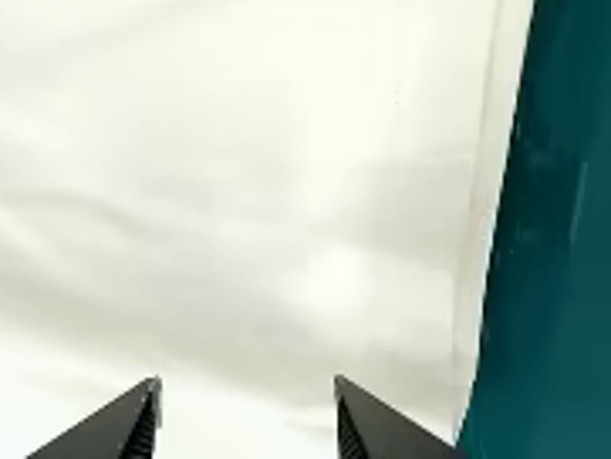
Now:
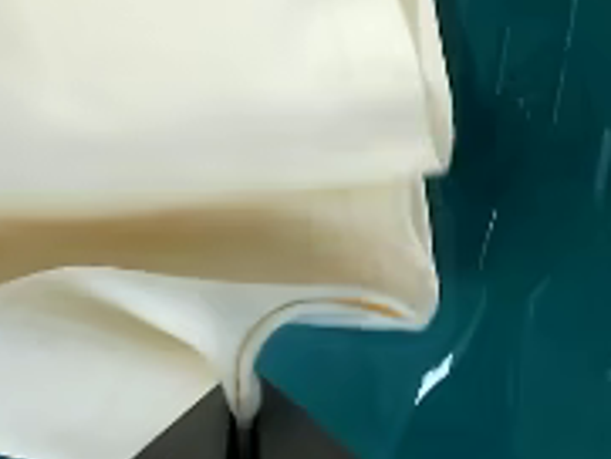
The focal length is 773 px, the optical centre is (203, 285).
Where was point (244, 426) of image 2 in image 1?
on the gripper
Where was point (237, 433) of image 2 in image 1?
on the gripper
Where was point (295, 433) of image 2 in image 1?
on the gripper
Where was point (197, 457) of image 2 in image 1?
on the gripper
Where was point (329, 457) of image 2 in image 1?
on the gripper
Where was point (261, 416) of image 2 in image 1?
on the gripper
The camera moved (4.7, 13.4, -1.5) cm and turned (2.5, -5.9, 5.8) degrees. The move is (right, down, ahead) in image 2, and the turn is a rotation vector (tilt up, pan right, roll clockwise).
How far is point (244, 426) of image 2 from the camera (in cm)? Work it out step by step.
In image 1: it moves with the camera, so can't triangulate
Depth by eye ≈ 14.2 cm
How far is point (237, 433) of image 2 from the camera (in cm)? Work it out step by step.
In image 1: it moves with the camera, so can't triangulate
Depth by eye ≈ 13.8 cm
